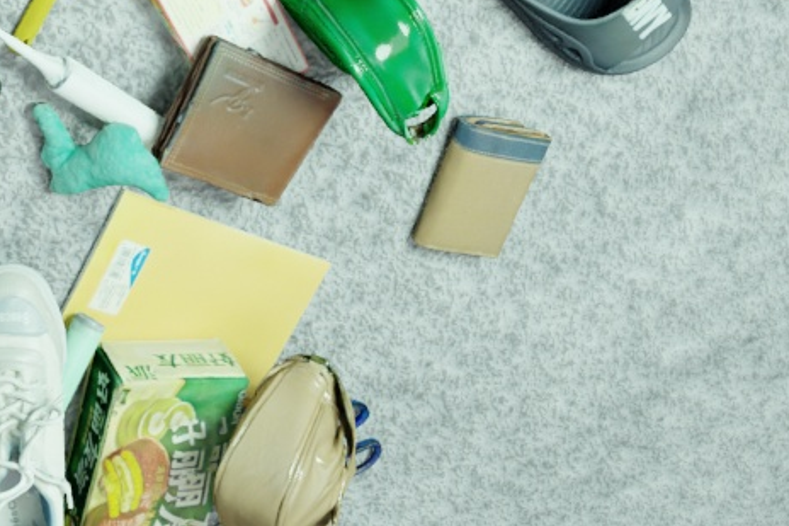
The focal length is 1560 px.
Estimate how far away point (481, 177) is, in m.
1.270
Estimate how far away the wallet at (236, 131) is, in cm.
112.9
